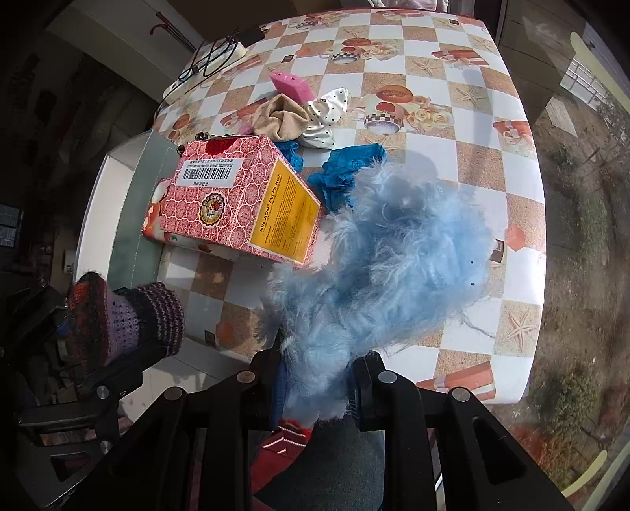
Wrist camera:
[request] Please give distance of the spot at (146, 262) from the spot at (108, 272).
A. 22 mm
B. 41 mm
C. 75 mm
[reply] C.
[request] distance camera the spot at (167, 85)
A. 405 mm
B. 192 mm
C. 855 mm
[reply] C.
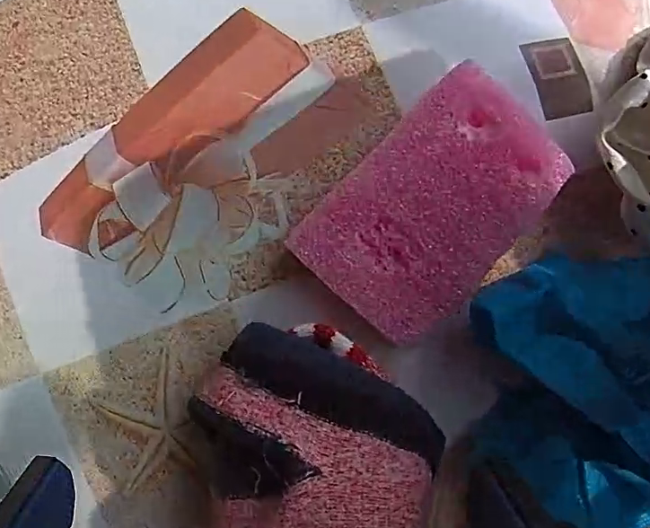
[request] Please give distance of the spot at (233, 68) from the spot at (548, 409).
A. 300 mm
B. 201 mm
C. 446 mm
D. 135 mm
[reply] D.
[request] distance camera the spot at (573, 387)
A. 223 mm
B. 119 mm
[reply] B.
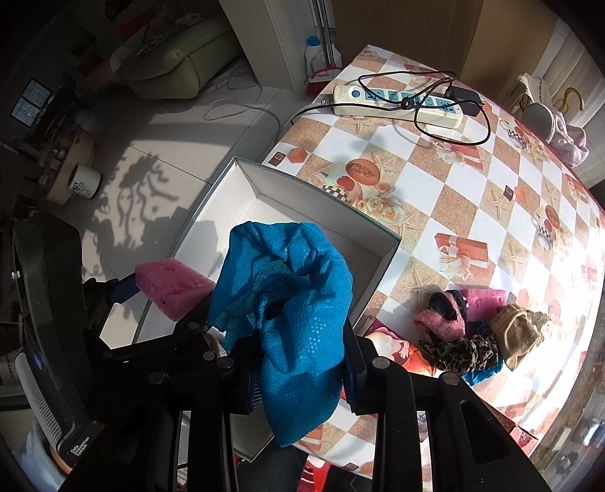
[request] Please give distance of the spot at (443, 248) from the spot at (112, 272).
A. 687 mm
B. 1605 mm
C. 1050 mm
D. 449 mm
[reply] B.
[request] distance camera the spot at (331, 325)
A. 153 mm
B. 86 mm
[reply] B.
